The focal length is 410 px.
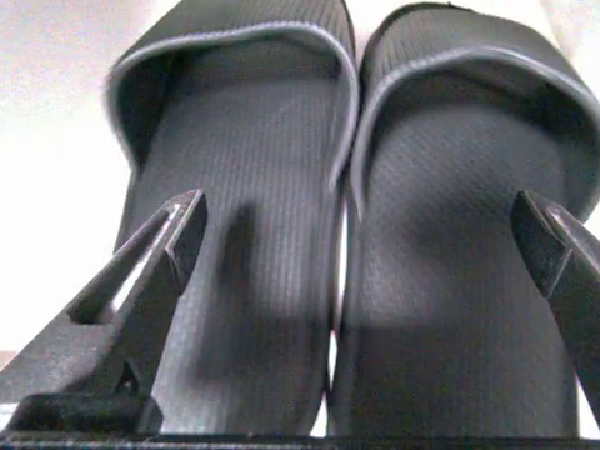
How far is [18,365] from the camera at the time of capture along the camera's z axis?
0.072 metres

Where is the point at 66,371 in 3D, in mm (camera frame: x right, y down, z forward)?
(-39, 25, 71)

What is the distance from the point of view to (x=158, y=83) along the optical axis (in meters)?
0.167

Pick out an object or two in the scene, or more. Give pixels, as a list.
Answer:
- black slippers (354, 288)

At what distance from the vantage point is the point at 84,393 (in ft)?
0.225

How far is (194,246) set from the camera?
114 mm

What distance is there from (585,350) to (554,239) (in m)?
0.026

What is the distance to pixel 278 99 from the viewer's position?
162 millimetres

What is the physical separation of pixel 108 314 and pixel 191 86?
11.3 centimetres

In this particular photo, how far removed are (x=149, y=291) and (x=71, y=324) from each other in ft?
0.052

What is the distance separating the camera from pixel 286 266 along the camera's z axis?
0.450 ft

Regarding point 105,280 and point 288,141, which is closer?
point 105,280

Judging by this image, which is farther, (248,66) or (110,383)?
(248,66)

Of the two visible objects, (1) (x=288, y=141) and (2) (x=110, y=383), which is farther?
(1) (x=288, y=141)

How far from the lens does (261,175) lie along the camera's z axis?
15.0cm

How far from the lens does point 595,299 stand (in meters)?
0.080

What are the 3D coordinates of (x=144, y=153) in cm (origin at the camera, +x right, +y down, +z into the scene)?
(-6.0, -2.8, 16.4)

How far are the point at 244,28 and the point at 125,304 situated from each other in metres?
0.094
